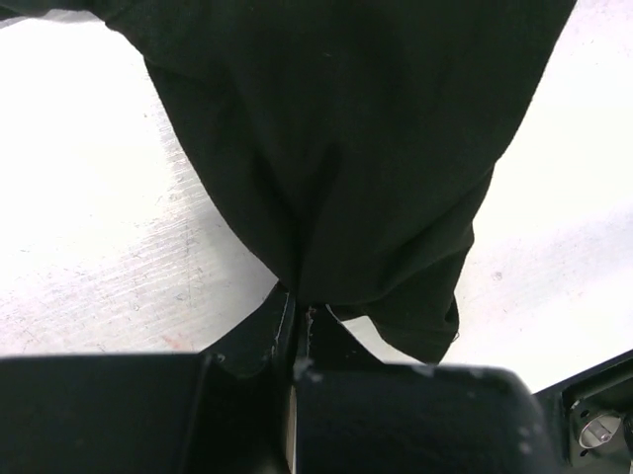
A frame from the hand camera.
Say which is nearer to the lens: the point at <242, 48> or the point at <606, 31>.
the point at <242, 48>
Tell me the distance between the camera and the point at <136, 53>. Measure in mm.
116 mm
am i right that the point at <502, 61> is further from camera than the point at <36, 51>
yes
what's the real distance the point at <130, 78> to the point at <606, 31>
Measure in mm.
174 mm
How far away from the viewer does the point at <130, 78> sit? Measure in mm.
118 mm
